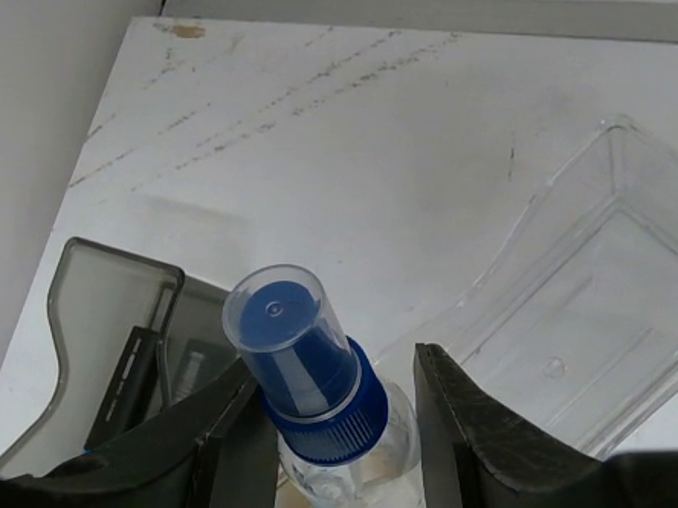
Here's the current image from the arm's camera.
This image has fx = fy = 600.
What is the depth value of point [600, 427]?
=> 235 millimeters.
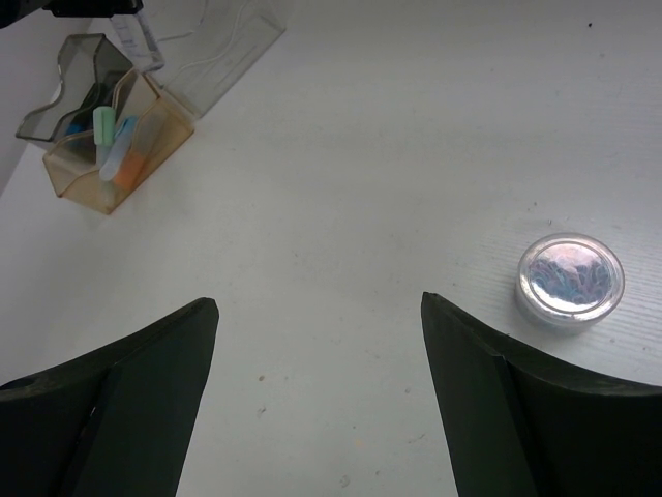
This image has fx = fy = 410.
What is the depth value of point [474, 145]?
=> 353 millimeters.
